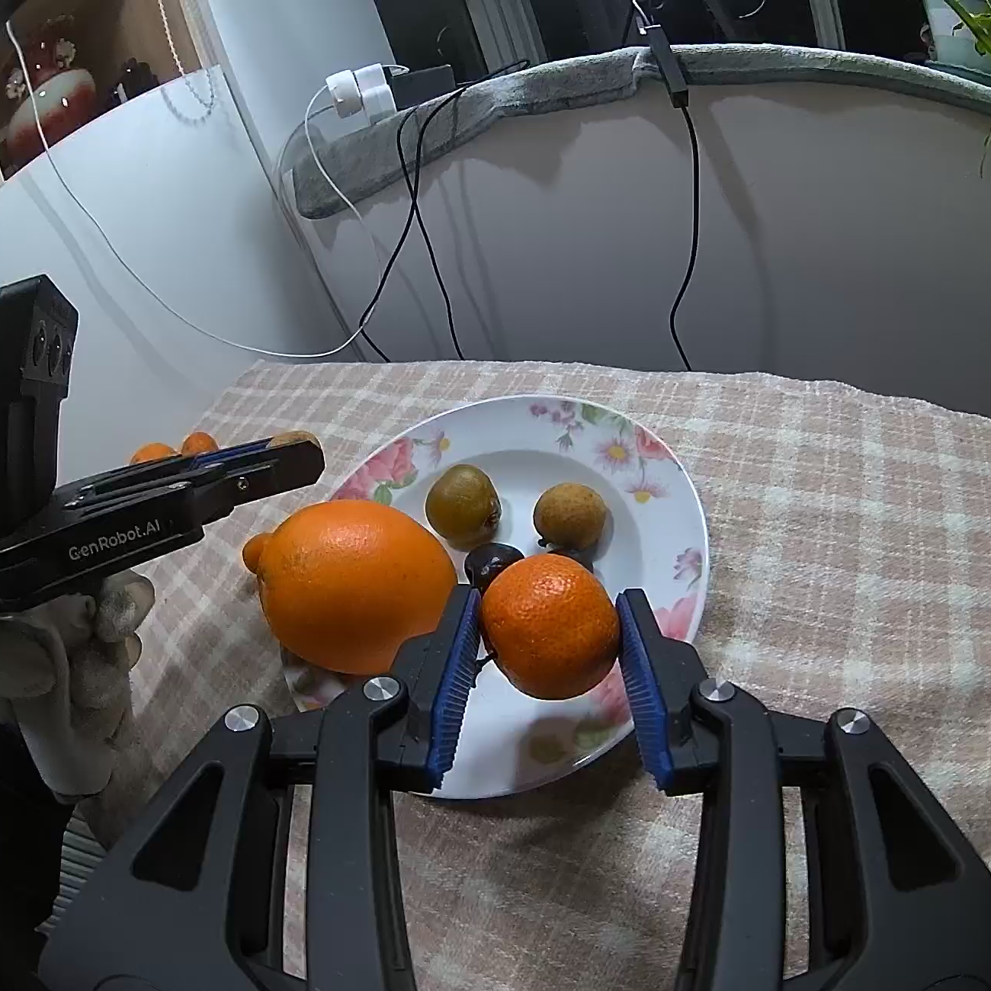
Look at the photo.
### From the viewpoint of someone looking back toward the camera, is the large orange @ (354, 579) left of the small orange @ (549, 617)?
no

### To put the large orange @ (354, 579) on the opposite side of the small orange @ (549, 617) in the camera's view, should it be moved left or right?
right

